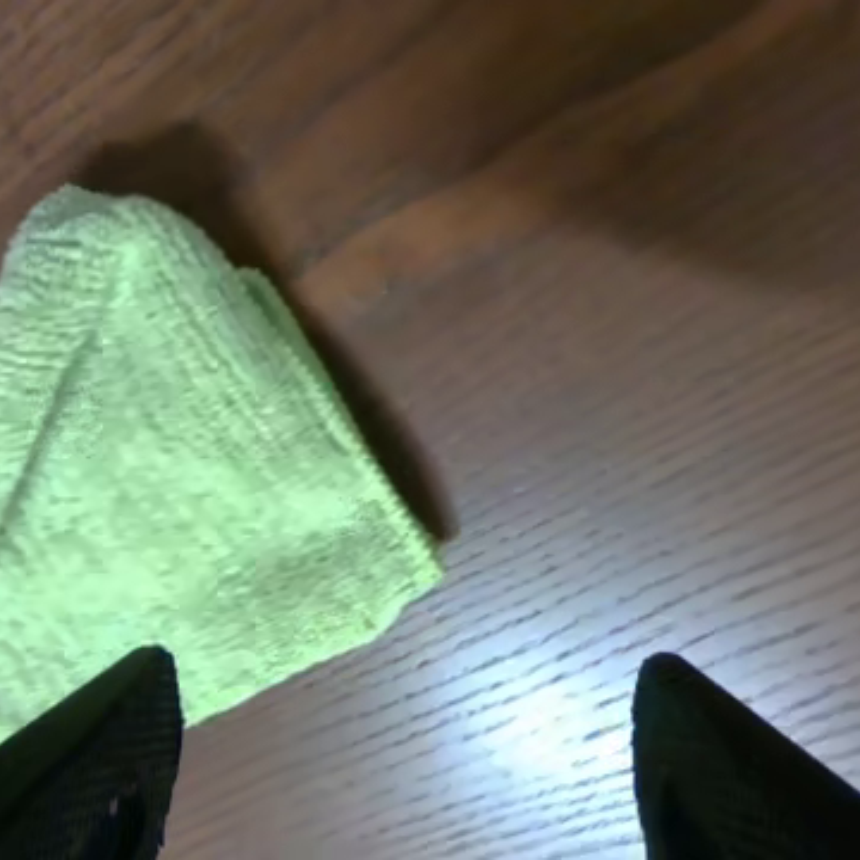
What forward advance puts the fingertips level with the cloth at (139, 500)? 3.5 in
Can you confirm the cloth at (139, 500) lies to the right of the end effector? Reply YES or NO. NO
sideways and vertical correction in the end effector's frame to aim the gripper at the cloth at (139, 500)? 2.5 in left and 0.9 in down
